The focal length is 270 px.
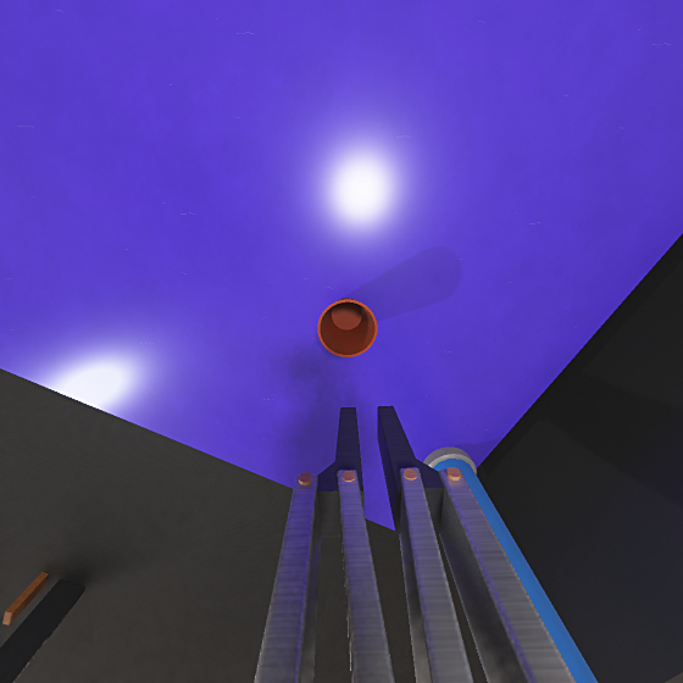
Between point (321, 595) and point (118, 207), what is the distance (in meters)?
2.573

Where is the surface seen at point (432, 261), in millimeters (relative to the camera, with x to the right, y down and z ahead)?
(126, -111, 375)

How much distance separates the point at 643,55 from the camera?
0.302m

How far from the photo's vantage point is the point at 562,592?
17.13 inches

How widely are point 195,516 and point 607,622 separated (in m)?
2.002

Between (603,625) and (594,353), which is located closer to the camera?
(603,625)

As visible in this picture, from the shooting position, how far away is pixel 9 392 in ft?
4.755

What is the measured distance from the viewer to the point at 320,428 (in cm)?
46.4

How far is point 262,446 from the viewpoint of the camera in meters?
0.478

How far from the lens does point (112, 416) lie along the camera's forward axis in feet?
4.891

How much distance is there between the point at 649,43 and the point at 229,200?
1.672 feet

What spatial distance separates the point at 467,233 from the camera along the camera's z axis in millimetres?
363

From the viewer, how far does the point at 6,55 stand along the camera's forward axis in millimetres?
309

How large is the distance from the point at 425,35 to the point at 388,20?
43 mm

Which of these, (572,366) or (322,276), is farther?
(572,366)

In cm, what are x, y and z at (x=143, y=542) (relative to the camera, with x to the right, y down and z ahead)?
(-131.7, 133.3, 180.1)

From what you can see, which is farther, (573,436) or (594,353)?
(594,353)
